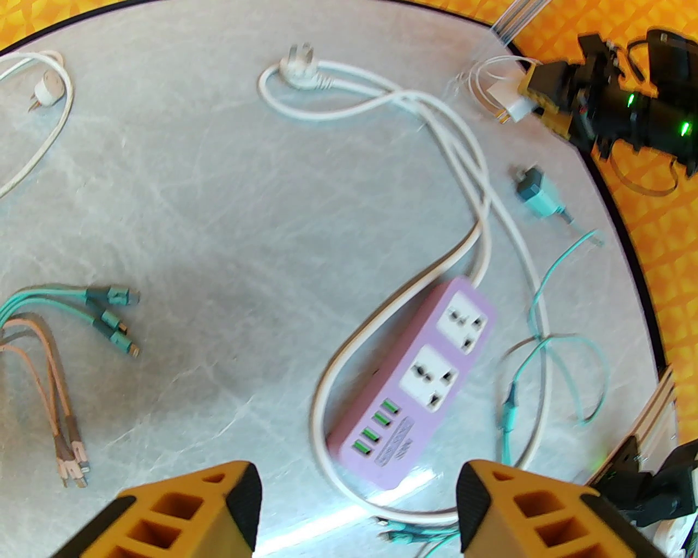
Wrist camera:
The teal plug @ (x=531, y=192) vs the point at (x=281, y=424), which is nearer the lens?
The point at (x=281, y=424).
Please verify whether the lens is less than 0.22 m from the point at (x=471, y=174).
No.
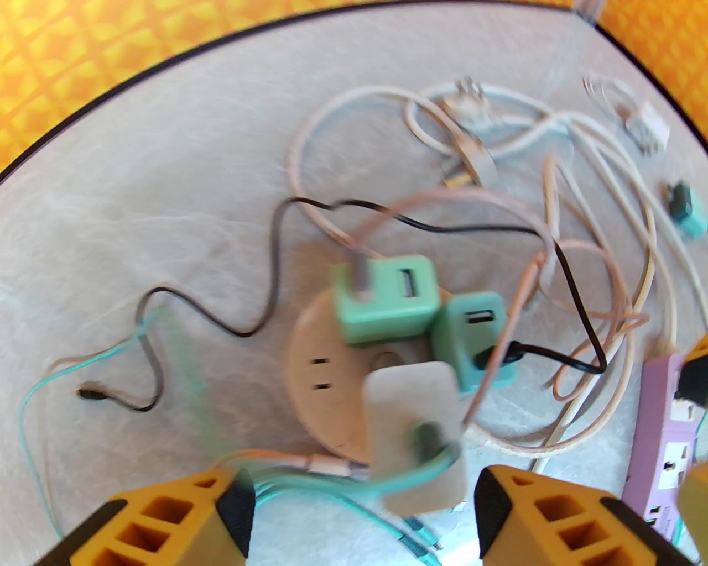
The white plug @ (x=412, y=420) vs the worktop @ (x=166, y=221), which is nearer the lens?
The white plug.
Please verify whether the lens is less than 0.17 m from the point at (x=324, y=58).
No.
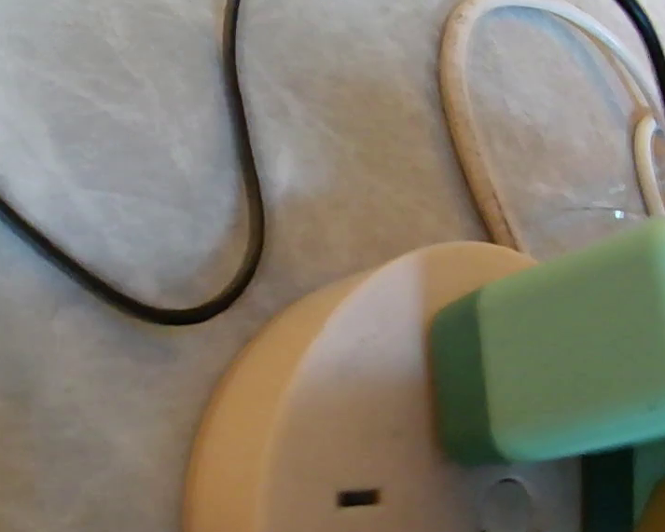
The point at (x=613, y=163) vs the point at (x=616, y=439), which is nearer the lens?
The point at (x=616, y=439).
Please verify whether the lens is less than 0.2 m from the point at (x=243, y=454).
Yes.
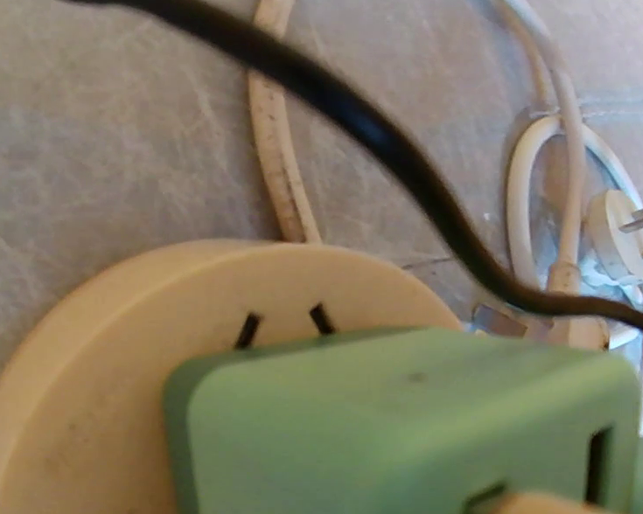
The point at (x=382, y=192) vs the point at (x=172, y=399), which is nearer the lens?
The point at (x=172, y=399).
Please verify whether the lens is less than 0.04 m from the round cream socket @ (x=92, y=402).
No.
